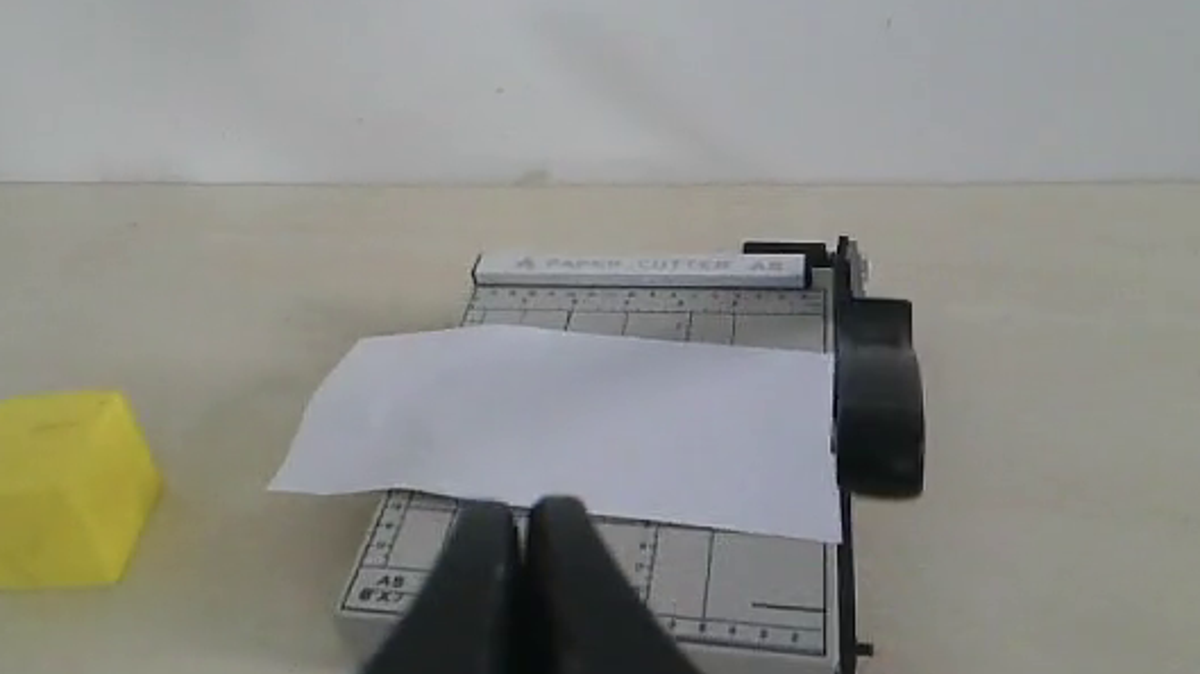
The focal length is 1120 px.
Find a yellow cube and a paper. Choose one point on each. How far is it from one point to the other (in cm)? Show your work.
Yellow cube: pixel (48, 491), depth ≈ 45.5 cm
Paper: pixel (704, 434), depth ≈ 45.0 cm
Gap across the image ≈ 26.5 cm
Depth gap = 45.5 - 45.0 = 0.5 cm
Total distance = sqrt(gap across the image^2 + depth gap^2) = sqrt(26.5^2 + 0.5^2) = 26.5 cm
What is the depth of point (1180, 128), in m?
0.594
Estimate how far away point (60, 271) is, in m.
0.724
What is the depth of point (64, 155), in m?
0.808
